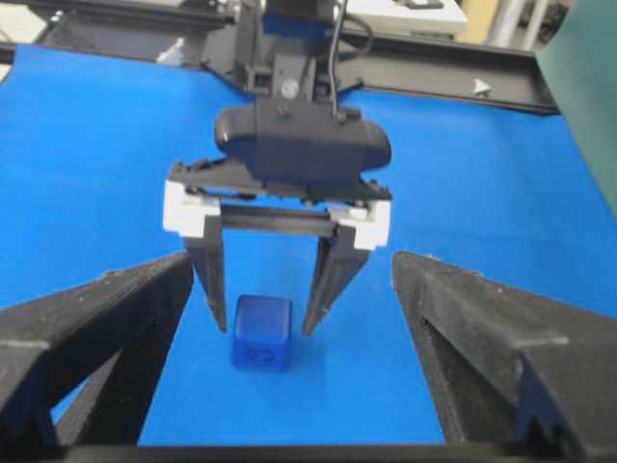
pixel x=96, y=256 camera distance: 51.5 cm
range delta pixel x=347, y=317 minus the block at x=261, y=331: 7.1 cm
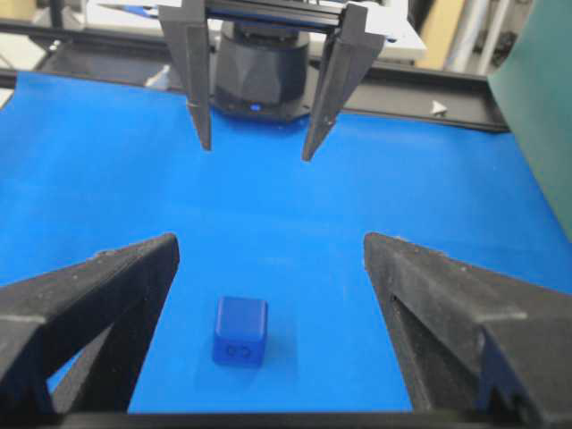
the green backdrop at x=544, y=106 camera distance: 77.2 cm
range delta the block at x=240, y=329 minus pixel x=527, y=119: -35.5 cm
